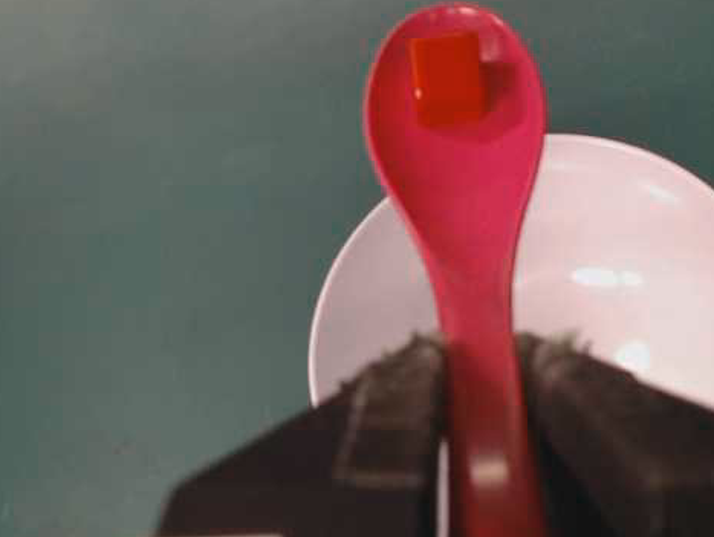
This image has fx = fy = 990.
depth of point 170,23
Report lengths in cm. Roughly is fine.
Roughly 49 cm

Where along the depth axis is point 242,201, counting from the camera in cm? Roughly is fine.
Roughly 44 cm

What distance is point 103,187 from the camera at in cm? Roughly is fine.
Roughly 46 cm

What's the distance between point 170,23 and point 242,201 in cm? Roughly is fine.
Roughly 11 cm

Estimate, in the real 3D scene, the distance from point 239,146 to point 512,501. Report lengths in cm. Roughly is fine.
Roughly 34 cm

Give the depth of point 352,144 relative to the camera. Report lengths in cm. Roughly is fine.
Roughly 44 cm

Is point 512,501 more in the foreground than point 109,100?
Yes

